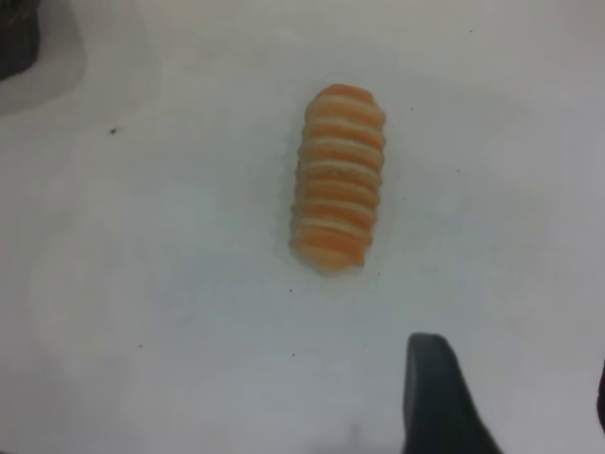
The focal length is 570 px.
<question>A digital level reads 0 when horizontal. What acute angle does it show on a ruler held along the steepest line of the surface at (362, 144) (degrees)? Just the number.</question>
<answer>19</answer>
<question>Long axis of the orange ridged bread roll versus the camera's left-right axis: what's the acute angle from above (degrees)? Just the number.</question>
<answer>83</answer>
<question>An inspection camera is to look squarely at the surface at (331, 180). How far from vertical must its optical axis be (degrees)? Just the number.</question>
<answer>6</answer>
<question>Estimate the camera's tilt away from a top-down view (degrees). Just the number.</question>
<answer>21</answer>
